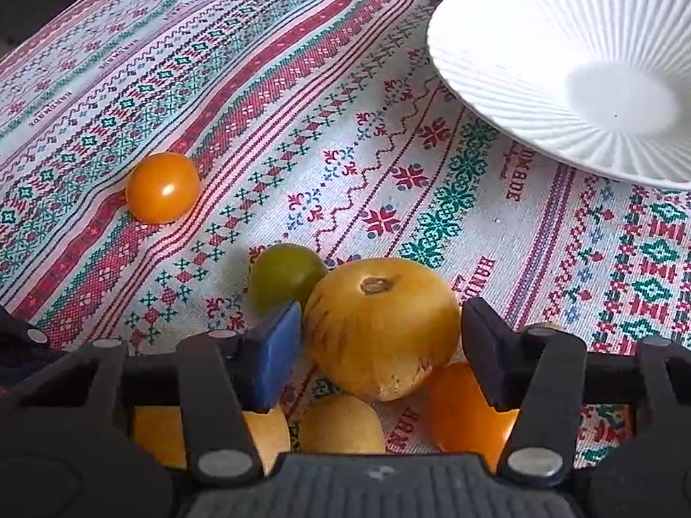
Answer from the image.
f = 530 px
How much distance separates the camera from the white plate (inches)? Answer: about 11 inches
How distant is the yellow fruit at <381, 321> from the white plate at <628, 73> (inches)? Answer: about 8 inches
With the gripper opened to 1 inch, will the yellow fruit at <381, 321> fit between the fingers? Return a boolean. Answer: false
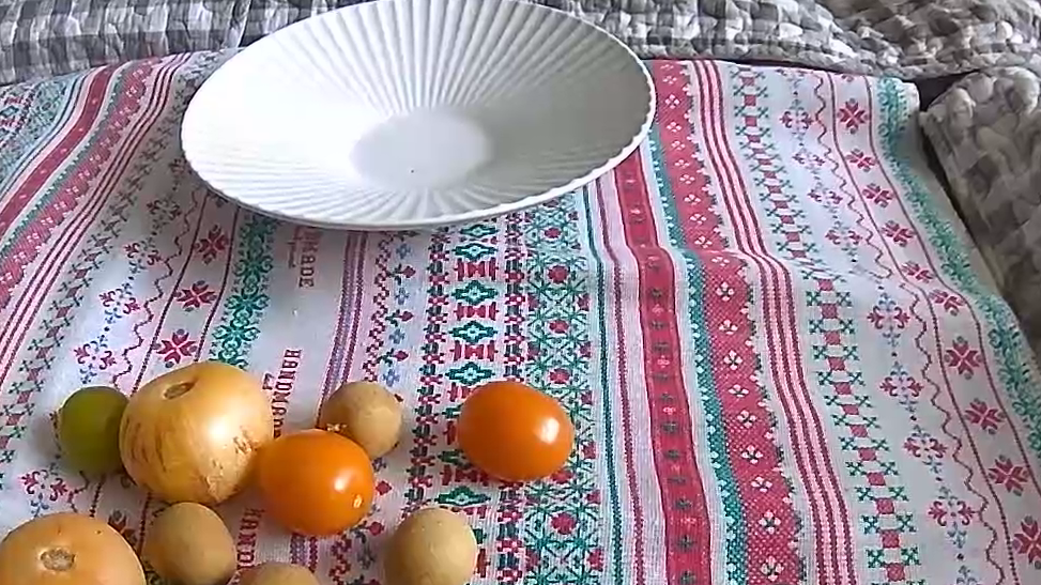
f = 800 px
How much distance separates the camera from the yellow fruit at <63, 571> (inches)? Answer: about 7 inches
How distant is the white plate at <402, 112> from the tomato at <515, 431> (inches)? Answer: about 8 inches
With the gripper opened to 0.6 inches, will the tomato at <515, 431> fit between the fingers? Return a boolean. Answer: false
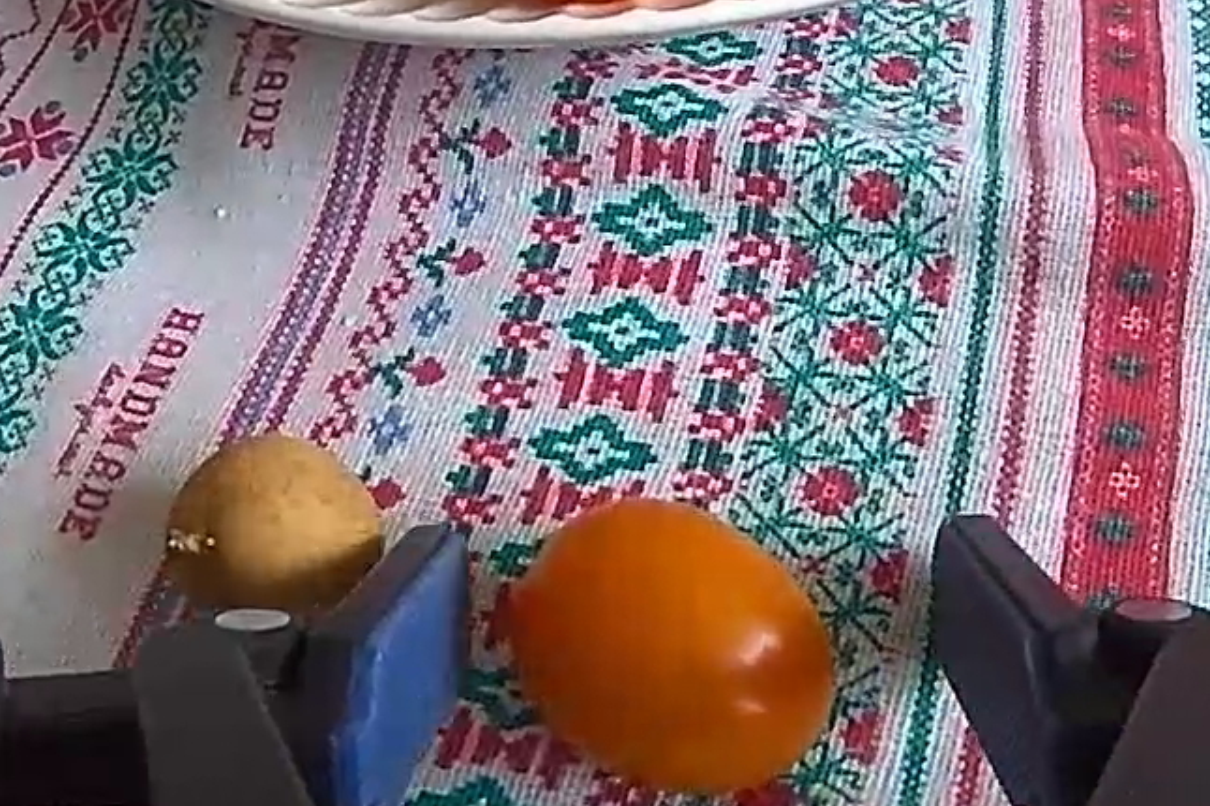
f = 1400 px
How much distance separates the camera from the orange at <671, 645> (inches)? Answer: about 5 inches
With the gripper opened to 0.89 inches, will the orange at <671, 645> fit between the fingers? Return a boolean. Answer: false
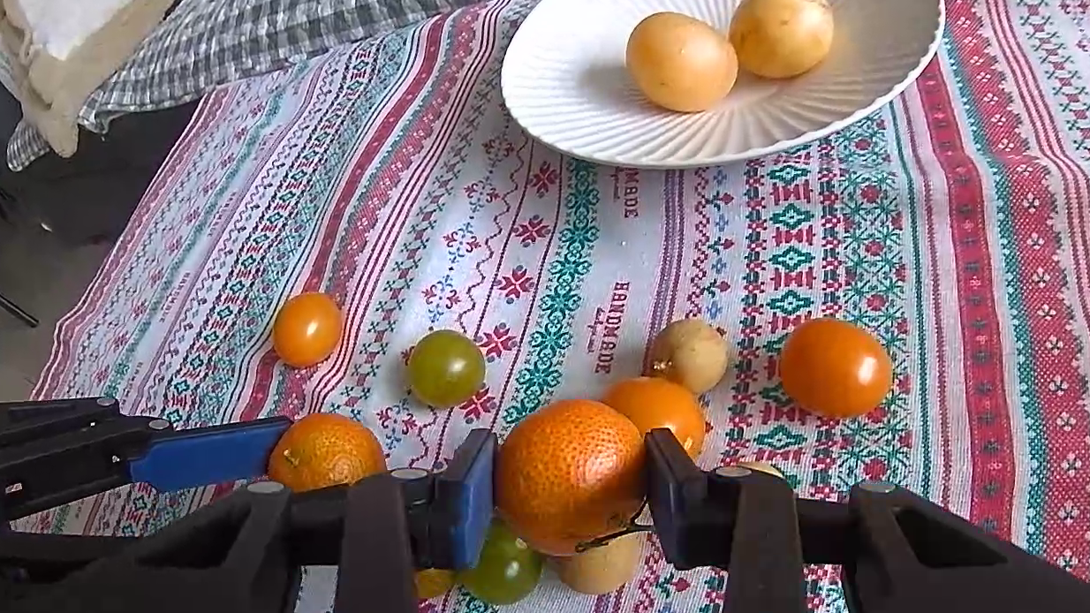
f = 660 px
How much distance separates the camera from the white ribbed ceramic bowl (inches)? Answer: about 12 inches
